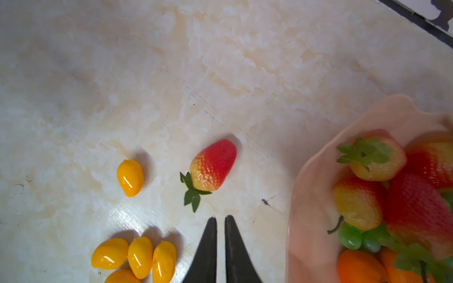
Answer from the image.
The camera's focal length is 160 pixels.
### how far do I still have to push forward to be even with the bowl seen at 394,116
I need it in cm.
7.4 centimeters.

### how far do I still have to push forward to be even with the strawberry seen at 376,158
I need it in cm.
4.9 centimeters.

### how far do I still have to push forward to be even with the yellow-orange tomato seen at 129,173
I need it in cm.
7.7 centimeters.

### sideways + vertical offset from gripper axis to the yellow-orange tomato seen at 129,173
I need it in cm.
10.3 centimeters left, then 2.5 centimeters down.

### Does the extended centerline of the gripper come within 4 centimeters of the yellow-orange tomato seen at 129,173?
No.

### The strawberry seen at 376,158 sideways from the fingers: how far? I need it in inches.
5.1 inches right.

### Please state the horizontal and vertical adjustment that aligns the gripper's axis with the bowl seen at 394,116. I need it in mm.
155 millimeters right, then 39 millimeters up.

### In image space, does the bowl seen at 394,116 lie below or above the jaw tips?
Above.

